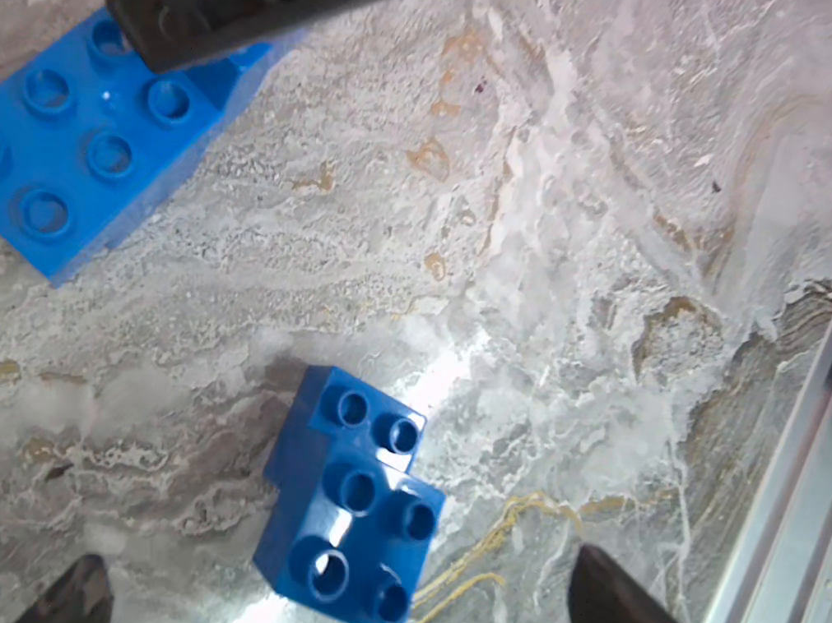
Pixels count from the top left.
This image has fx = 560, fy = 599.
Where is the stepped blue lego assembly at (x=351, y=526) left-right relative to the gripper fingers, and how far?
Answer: Right: 0.2 centimetres.
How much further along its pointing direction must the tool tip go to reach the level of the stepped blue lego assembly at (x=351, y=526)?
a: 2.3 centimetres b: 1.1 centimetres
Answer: a
